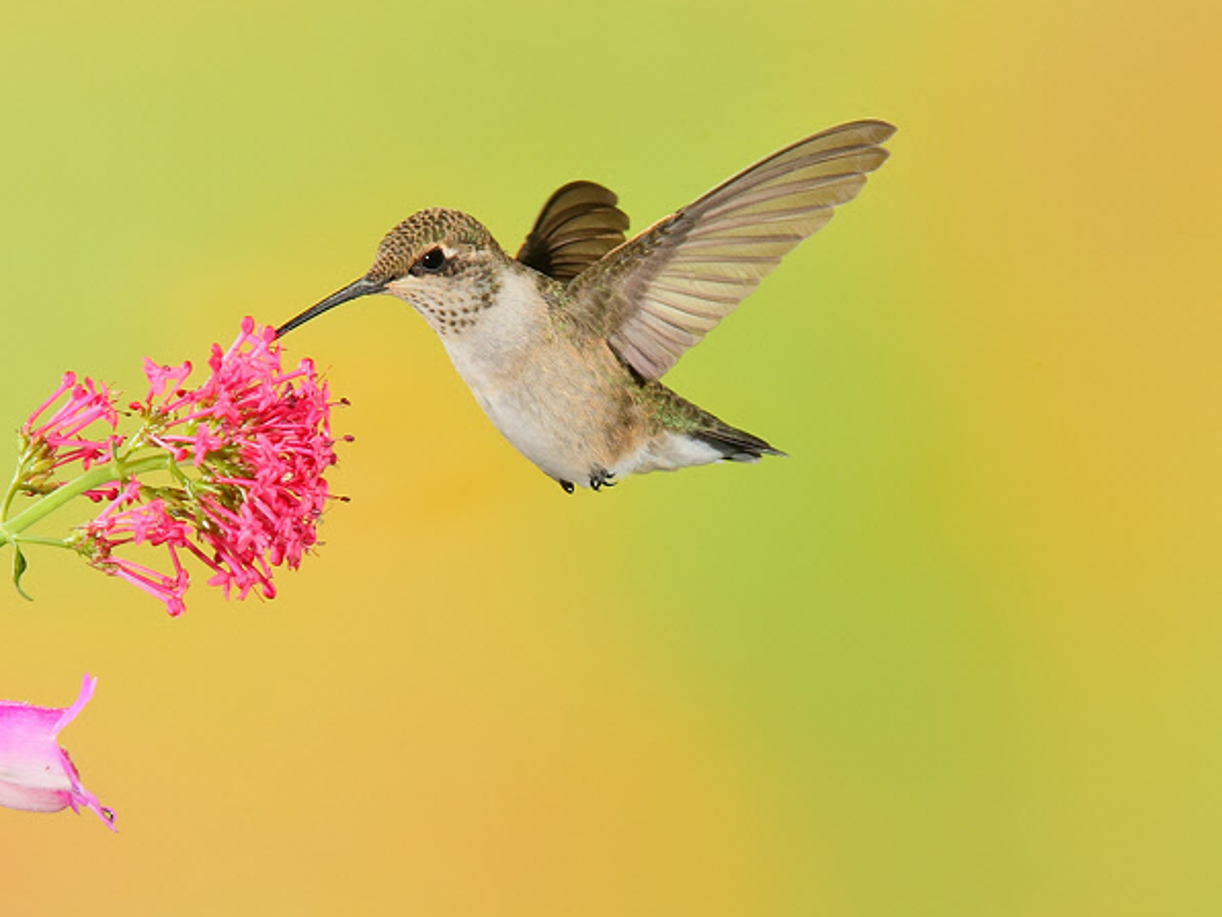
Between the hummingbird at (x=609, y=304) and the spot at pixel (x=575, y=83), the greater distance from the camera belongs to the spot at pixel (x=575, y=83).
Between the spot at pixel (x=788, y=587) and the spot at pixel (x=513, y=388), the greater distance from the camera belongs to the spot at pixel (x=788, y=587).
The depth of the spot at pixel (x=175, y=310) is 0.568 meters.
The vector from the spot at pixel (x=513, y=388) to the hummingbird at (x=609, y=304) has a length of 0.031 meters.
